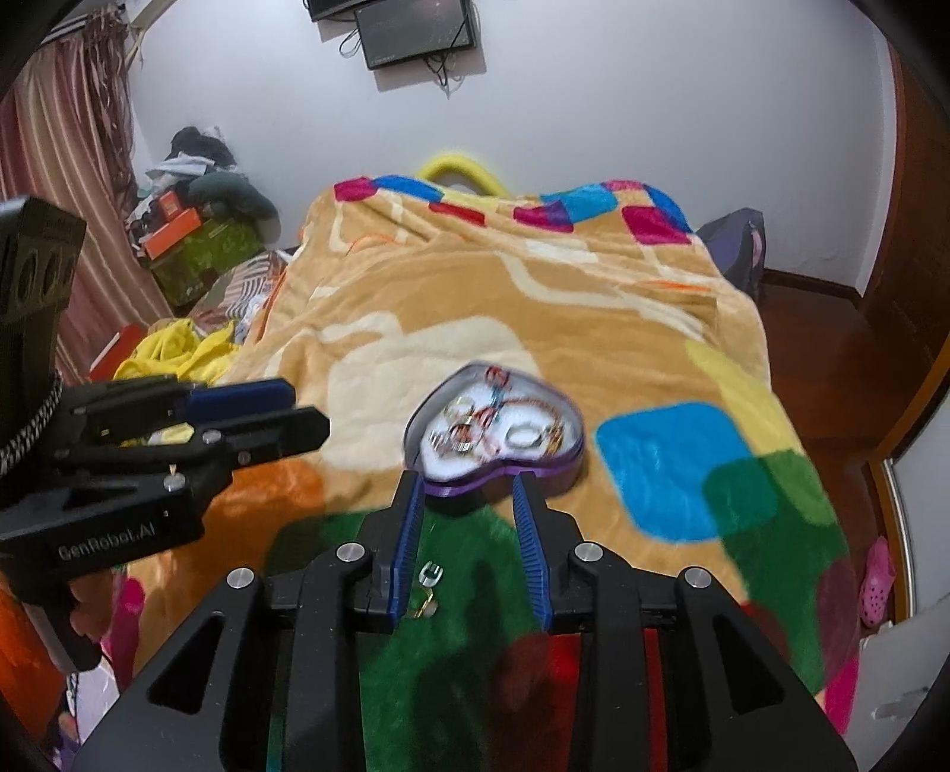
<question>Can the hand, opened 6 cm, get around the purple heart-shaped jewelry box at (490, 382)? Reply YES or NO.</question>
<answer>NO.</answer>
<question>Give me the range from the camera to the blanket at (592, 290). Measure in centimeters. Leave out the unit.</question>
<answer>33.4</answer>
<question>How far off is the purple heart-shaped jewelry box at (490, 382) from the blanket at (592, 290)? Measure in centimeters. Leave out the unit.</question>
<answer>16.7</answer>
